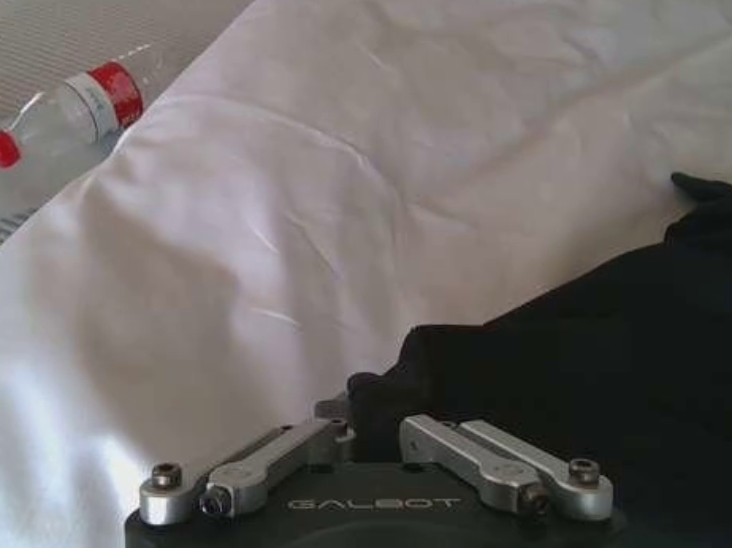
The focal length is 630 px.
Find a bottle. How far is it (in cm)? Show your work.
Pixel: (91, 106)
Endpoints: (68, 79), (100, 143)
Size in pixels = √((100 - 68)² + (143 - 79)²) = 72 px
True size ≈ 6.6 cm
Distance from the camera = focal length · true size / size in pixels = 630 · 6.6 / 72 = 57.8 cm
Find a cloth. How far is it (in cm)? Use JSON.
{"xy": [450, 116], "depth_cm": 42.1}
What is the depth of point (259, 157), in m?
0.342
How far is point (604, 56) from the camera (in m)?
0.542
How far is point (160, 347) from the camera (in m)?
0.262
